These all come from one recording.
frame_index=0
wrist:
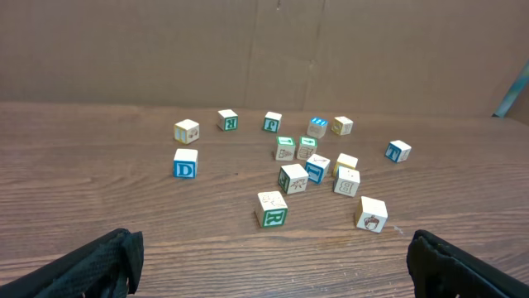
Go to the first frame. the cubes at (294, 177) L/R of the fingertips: right
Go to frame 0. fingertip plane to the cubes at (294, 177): 24.6 centimetres
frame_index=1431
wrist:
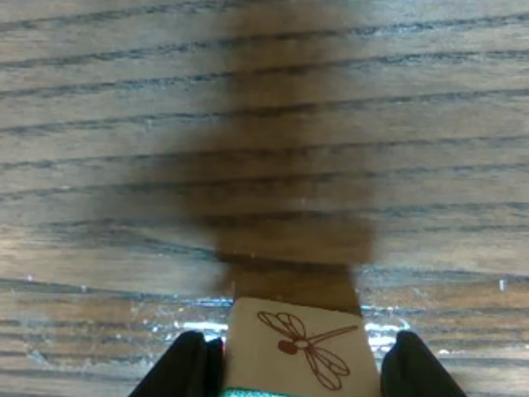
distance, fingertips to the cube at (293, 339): 1.2 centimetres
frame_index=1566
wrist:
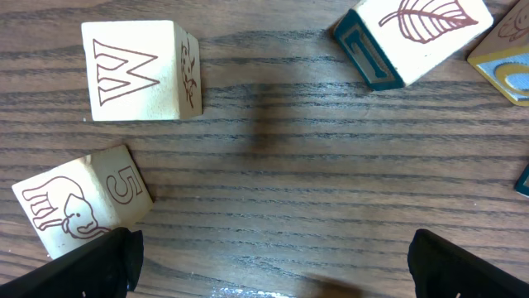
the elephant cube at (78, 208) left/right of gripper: left
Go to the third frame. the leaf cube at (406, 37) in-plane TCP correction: 4.2 centimetres to the right and 6.7 centimetres up
